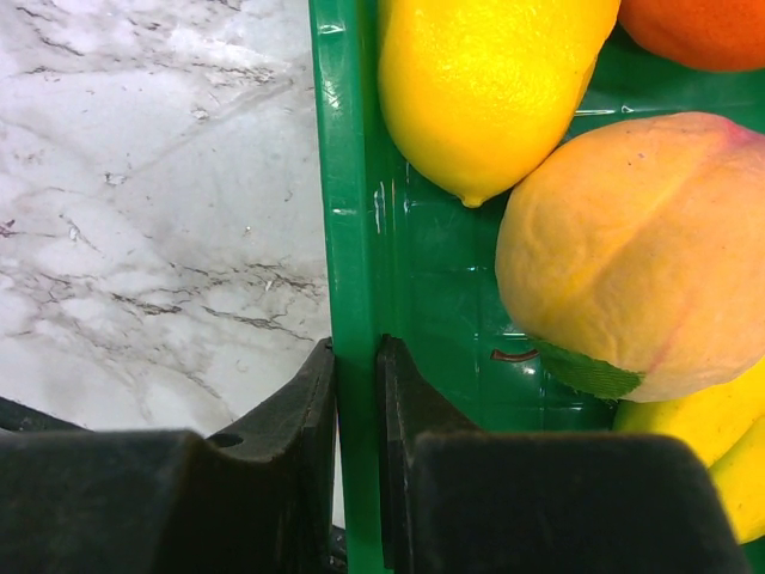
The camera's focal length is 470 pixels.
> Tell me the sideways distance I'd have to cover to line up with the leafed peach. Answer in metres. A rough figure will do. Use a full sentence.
Measured sideways from the fingers, the position of the leafed peach is 0.06 metres to the right.
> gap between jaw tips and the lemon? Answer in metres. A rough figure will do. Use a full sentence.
The gap between the jaw tips and the lemon is about 0.08 metres.
